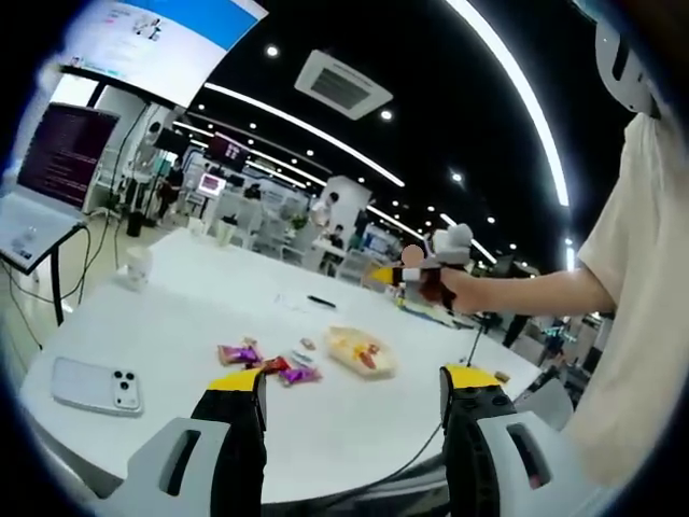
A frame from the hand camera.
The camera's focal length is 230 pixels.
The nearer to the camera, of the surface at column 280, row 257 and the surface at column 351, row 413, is the surface at column 351, row 413.
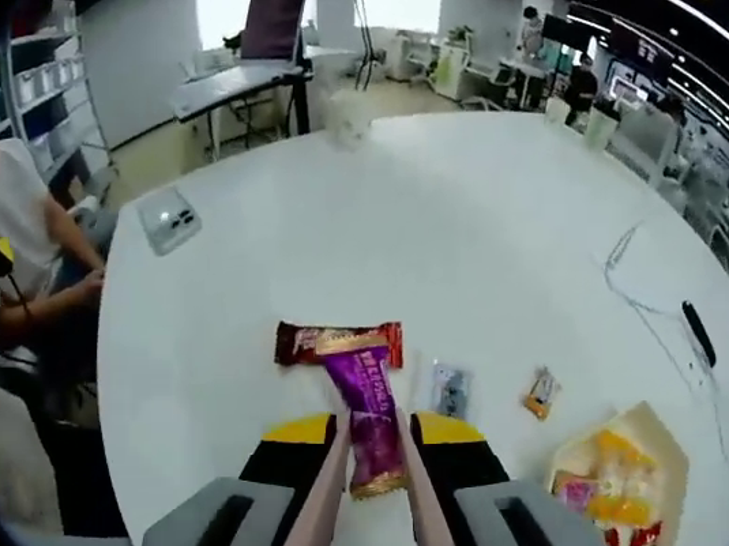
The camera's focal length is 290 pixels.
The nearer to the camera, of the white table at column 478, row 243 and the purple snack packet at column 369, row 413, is the purple snack packet.
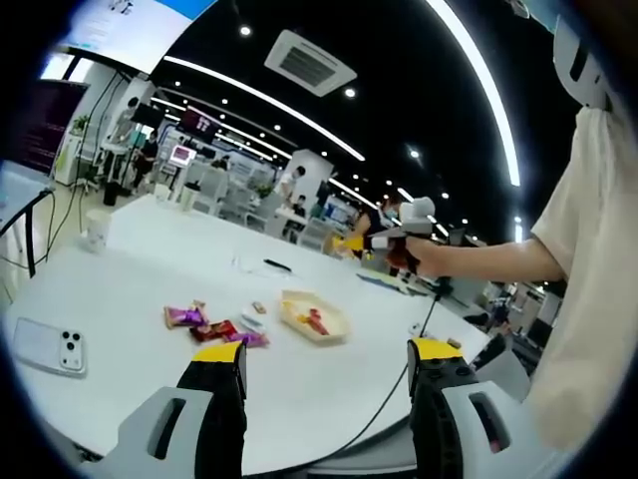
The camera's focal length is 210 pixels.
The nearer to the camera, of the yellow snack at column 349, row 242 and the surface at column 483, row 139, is the yellow snack at column 349, row 242.
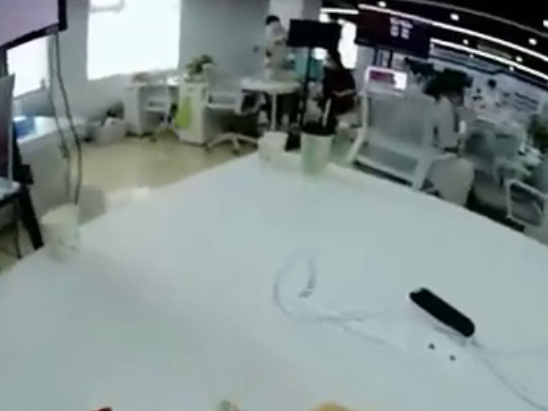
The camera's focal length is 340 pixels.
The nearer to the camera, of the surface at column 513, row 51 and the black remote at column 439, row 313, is the black remote at column 439, row 313.
